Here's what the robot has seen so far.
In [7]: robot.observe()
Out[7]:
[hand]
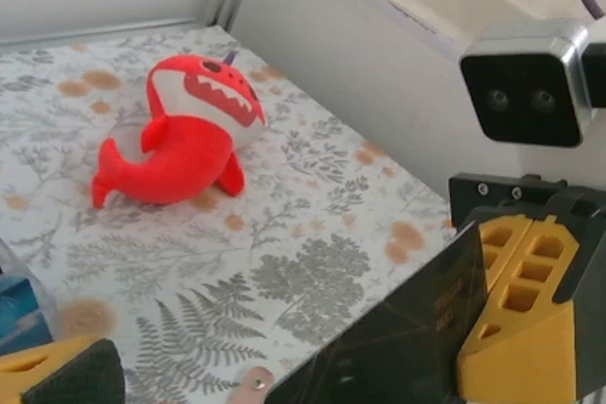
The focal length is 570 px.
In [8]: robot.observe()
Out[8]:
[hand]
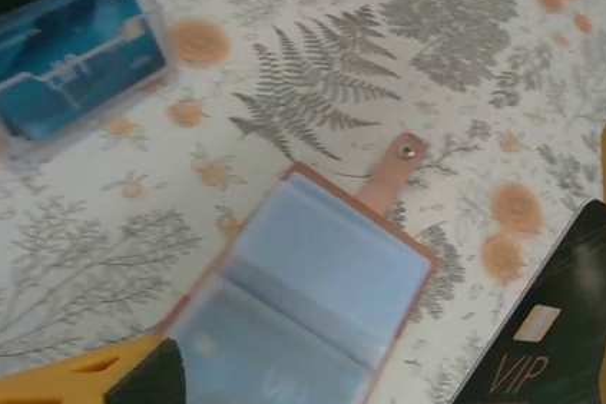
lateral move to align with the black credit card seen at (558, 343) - right by 3.6 cm
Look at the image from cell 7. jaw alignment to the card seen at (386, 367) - left by 0.1 cm; down by 3.6 cm
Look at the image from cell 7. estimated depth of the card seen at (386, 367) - 13.9 cm
